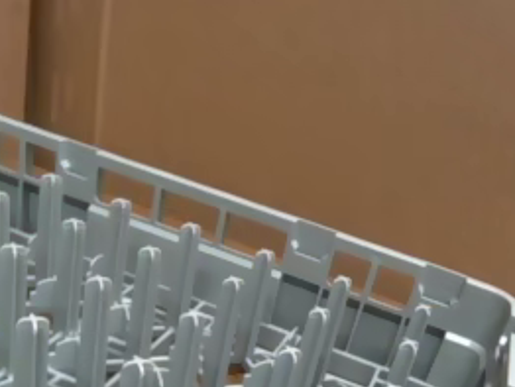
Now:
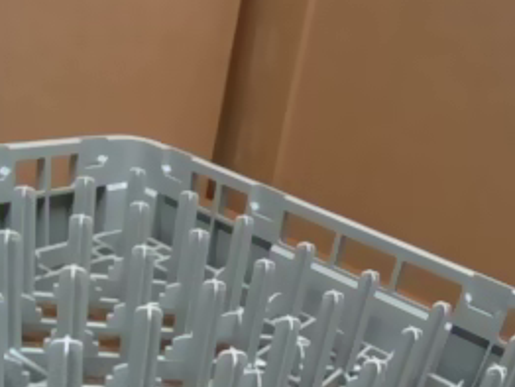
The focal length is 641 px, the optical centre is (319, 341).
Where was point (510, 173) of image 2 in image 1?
[332, 118]
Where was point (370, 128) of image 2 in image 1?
[188, 76]
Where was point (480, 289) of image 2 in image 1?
[305, 235]
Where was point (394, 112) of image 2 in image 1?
[211, 59]
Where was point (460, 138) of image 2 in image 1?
[281, 84]
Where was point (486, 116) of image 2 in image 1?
[303, 60]
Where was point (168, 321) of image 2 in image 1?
out of view
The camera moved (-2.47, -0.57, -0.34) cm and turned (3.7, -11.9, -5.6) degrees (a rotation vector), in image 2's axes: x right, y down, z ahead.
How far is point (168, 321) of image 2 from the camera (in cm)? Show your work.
Match in image 1: out of view, so can't triangulate
Estimated depth ≈ 48.6 cm
